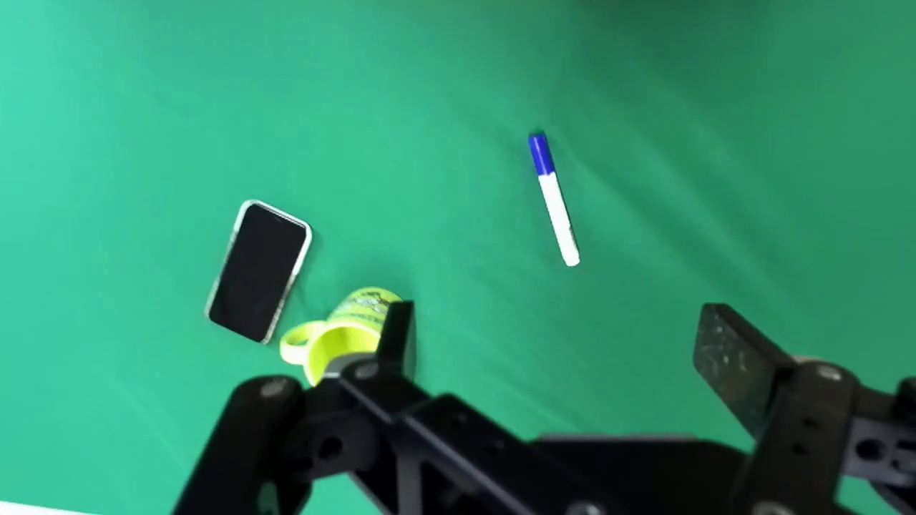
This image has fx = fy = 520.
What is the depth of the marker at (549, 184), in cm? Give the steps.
Physical span ~ 13.1 cm
Endpoints: (535, 134), (573, 265)
Span in pixels = sqrt((573 - 535)**2 + (265 - 134)**2) = 136 px
Depth = focal length * physical span / span in pixels = 520 * 13.1 / 136 = 50.1 cm
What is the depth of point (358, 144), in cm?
50.6
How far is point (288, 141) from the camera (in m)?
0.510
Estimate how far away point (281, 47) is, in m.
0.485
